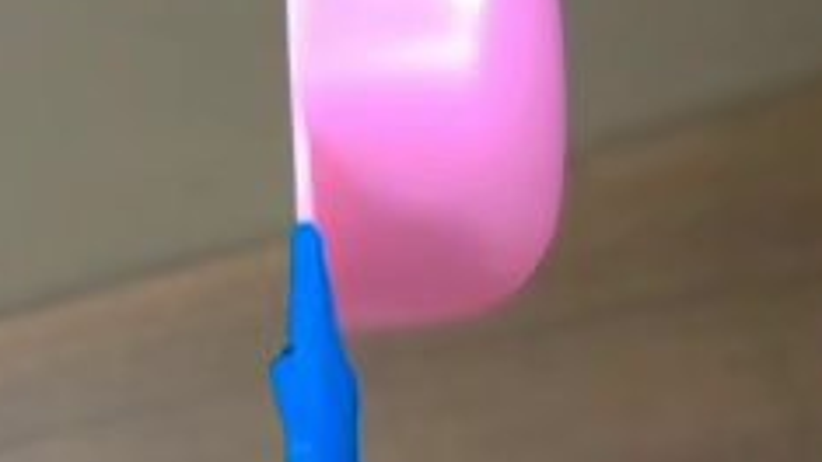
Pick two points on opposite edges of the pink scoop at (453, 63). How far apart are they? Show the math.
True size ≈ 3.1 cm
Edge pixels: (293, 71), (562, 59)
Size in pixels = sqrt((562 - 293)^2 + (71 - 59)^2) = 269 px
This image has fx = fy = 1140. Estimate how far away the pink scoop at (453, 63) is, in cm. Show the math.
Distance from the camera = focal length * true size / size in pixels = 1140 * 3.1 / 269 = 13.1 cm
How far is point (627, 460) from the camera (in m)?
0.477
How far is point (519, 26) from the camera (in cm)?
12.7
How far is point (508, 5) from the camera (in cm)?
12.6
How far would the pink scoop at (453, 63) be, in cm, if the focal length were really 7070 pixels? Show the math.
Distance from the camera = focal length * true size / size in pixels = 7070 * 3.1 / 269 = 81.5 cm
